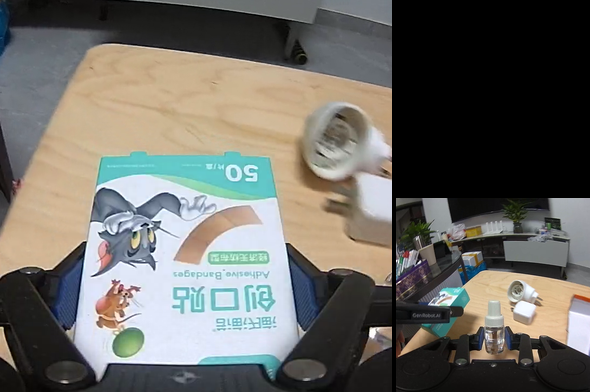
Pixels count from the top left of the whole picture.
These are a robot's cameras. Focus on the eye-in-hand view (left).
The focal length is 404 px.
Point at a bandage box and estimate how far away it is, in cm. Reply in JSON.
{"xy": [184, 255], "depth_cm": 12.8}
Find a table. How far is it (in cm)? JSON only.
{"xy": [168, 109], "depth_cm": 33.2}
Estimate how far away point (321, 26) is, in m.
1.504
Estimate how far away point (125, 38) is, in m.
1.218
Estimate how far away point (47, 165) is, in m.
0.268
